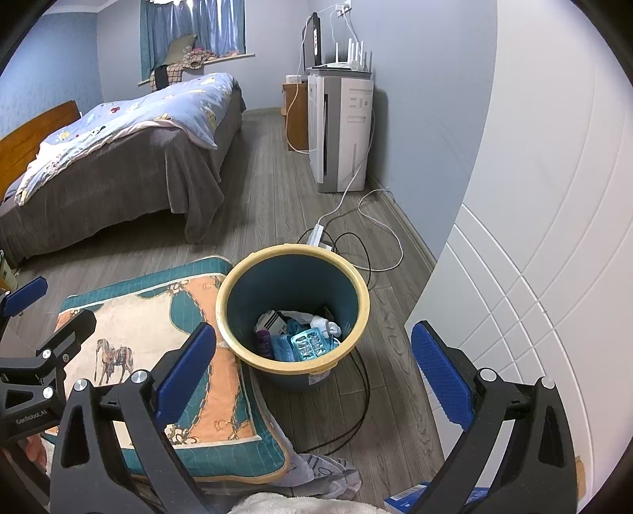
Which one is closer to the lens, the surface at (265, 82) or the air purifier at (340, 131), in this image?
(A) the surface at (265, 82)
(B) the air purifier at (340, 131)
B
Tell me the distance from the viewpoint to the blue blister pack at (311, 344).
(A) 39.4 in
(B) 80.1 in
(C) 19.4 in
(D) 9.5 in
C
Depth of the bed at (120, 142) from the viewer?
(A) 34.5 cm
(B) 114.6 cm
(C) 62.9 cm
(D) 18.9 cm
C
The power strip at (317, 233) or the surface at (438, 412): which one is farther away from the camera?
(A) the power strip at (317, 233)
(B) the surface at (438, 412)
A
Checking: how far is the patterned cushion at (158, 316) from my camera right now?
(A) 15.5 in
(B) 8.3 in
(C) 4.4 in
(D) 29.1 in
A
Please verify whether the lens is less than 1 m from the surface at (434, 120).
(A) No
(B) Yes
B
